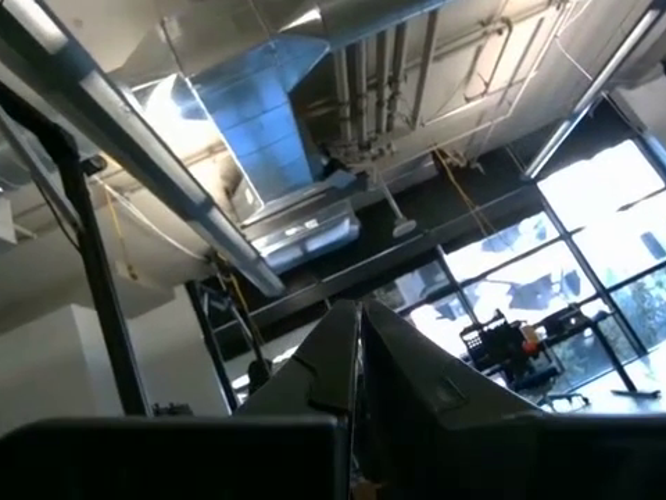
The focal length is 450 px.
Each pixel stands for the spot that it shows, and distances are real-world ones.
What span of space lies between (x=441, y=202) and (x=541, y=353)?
2.023m

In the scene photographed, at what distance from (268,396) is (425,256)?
18.320ft

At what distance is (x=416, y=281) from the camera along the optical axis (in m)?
5.464

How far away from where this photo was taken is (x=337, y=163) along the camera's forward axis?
151.18 inches

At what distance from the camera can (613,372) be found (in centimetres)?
479.1

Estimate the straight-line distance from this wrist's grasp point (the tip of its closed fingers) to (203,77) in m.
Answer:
2.300

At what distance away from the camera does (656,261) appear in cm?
504.4

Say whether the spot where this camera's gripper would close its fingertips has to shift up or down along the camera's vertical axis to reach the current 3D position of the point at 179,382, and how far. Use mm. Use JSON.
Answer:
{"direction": "down", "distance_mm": 1455}

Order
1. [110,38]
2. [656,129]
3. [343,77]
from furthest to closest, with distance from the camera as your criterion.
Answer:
[656,129] → [343,77] → [110,38]

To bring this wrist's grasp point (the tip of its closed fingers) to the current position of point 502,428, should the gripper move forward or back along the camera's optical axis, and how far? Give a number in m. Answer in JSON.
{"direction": "back", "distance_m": 0.067}

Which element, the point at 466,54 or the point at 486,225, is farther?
the point at 486,225

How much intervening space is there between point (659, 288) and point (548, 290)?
1145 millimetres

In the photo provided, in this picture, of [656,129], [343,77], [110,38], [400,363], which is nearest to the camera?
[400,363]

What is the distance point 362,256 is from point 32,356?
3569mm

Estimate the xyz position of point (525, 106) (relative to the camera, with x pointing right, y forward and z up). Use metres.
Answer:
(1.856, 4.396, 1.391)

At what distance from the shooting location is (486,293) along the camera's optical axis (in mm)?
5270

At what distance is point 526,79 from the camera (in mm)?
3913

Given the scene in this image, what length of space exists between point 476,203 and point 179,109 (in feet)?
12.783

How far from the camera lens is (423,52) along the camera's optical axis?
3.061m

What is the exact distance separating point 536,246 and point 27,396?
5482mm

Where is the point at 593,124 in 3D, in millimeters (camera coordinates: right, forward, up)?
(3033, 5303, 1467)

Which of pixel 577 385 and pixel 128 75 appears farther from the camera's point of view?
pixel 577 385

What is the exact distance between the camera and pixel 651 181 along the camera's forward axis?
526.3 centimetres

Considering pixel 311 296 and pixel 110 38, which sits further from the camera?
pixel 311 296

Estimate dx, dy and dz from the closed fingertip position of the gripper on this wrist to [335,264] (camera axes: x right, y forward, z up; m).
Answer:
(0.012, 5.459, -0.158)

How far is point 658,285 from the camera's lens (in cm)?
498.8

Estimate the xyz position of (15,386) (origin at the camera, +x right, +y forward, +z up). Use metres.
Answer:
(-2.892, 4.039, -1.245)
